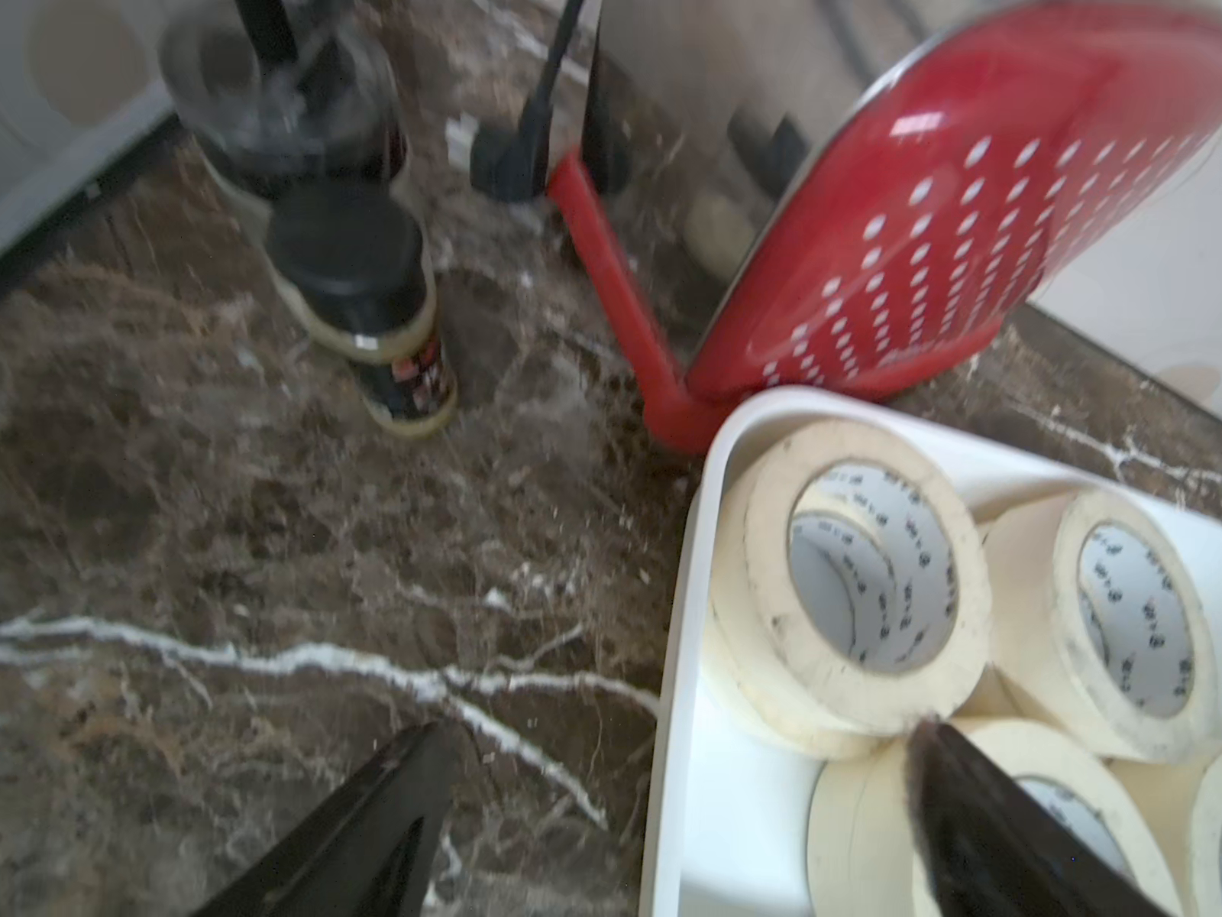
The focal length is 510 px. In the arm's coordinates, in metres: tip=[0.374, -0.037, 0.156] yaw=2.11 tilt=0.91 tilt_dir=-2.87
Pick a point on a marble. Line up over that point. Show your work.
Marble: at (247, 584)
Spot straight below the gripper: (571, 713)
Error right in the picture ≈ -0.132 m
Error up in the picture ≈ 0.046 m
Picture right, in the arm's axes = (cos(yaw), sin(yaw)) = (cos(2.11), sin(2.11)) = (-0.513, 0.858)
Picture up, in the arm's axes = (-sin(yaw), cos(yaw)) = (-0.858, -0.513)
Move = error right * picture right + error up * picture up = -0.132 * (-0.513, 0.858) + 0.046 * (-0.858, -0.513) = (0.028, -0.137) m
New position = tip + move = (0.374, -0.037) + (0.028, -0.137) = (0.402, -0.174) m
Length of the move = sqrt(0.028^2 + (-0.137)^2) = 0.140 m
Already lined up (within 0.02 m)? 0.140 >= 0.02, so no
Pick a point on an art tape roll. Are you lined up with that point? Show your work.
Art tape roll: at (1076, 666)
Spot straight below the gripper: (571, 713)
Error right in the picture ≈ 0.202 m
Error up in the picture ≈ 0.016 m
Picture right, in the arm's axes = (cos(yaw), sin(yaw)) = (cos(2.11), sin(2.11)) = (-0.513, 0.858)
Picture up, in the arm's axes = (-sin(yaw), cos(yaw)) = (-0.858, -0.513)
Move = error right * picture right + error up * picture up = 0.202 * (-0.513, 0.858) + 0.016 * (-0.858, -0.513) = (-0.117, 0.165) m
New position = tip + move = (0.374, -0.037) + (-0.117, 0.165) = (0.257, 0.128) m
Length of the move = sqrt((-0.117)^2 + 0.165^2) = 0.202 m
Lined up (within 0.02 m)? 0.202 >= 0.02, so no
